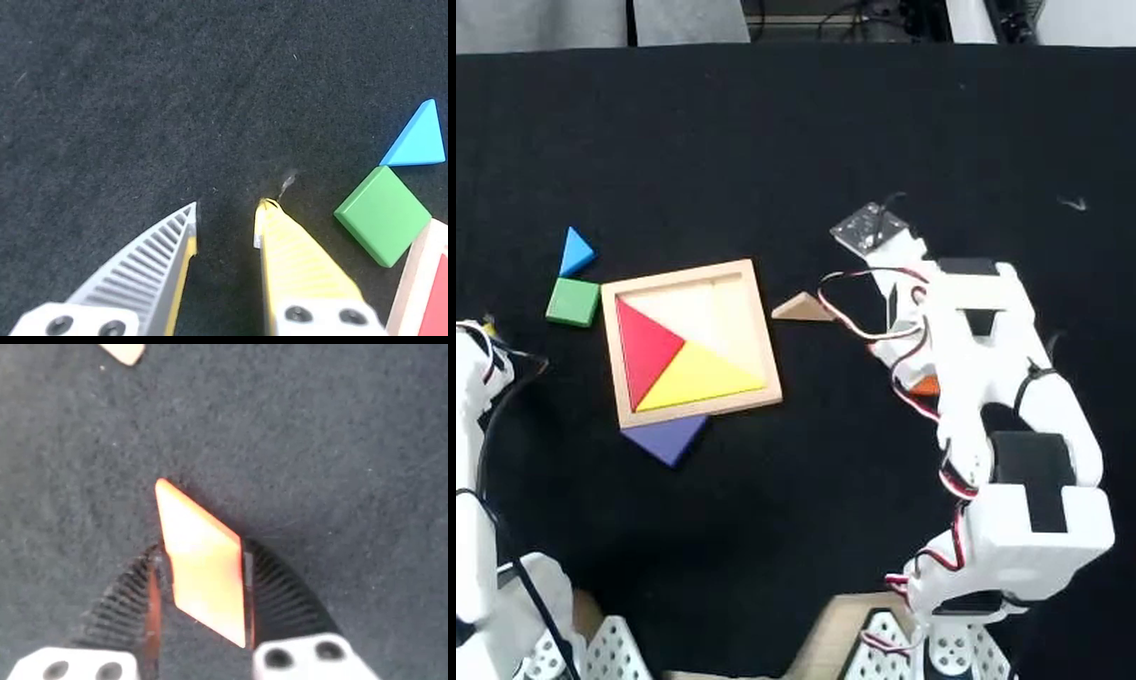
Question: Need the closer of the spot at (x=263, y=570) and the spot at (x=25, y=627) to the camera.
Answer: the spot at (x=263, y=570)

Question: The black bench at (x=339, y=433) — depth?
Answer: approximately 9.8 cm

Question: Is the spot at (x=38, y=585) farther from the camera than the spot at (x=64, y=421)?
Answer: yes

